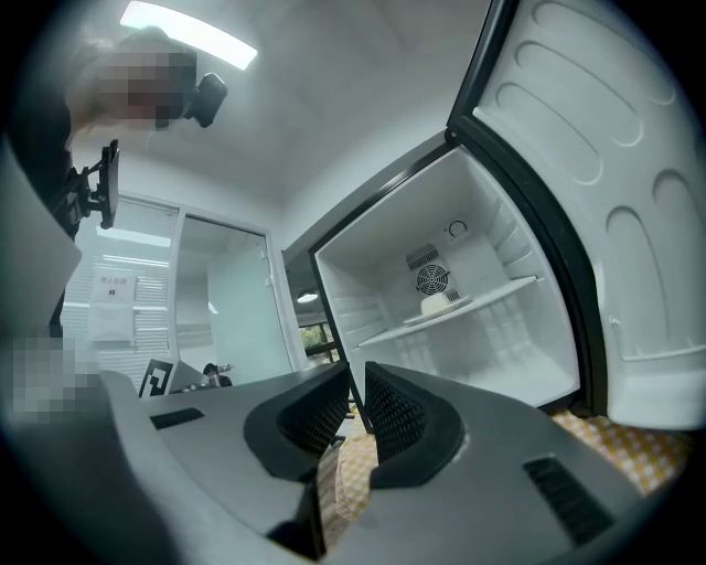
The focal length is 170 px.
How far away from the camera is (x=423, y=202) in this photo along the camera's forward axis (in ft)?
1.05

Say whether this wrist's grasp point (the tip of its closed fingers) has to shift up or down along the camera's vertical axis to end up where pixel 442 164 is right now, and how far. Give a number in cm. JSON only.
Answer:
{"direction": "up", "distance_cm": 25.9}

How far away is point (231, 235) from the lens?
153.7cm

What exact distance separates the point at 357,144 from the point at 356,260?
177.4 centimetres

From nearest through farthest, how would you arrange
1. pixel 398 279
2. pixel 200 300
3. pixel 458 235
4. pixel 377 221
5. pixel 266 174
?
pixel 377 221 → pixel 458 235 → pixel 398 279 → pixel 200 300 → pixel 266 174

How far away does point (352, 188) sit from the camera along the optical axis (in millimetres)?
1453

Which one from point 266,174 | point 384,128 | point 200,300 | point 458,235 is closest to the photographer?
point 458,235

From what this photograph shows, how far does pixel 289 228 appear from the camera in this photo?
198.6cm

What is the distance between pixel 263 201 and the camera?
1985 mm

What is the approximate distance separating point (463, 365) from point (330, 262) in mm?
445

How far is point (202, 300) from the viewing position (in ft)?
3.69

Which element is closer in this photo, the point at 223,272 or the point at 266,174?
the point at 223,272

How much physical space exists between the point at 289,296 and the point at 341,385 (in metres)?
1.77

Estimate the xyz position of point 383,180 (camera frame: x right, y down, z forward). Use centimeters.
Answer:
(28.0, -94.6, 139.1)

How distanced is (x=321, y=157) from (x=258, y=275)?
5.402 feet

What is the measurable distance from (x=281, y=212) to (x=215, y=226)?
965mm

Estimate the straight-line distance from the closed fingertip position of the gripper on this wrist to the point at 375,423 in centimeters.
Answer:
5.1

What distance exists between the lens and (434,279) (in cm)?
42.1

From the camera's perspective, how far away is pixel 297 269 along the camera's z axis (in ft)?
8.02

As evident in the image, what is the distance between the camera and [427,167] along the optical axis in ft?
0.80

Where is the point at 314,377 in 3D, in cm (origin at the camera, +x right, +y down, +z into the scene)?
(-2.1, 5.3, 8.5)

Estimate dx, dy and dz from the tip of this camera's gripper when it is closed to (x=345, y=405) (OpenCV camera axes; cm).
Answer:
(0.2, 3.2, -0.6)

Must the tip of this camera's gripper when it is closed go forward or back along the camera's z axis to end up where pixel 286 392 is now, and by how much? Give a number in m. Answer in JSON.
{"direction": "back", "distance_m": 0.044}

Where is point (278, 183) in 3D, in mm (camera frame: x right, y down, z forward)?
(-1210, -1616, 2364)

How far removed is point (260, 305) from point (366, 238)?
59.74 inches

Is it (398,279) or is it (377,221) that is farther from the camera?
(398,279)
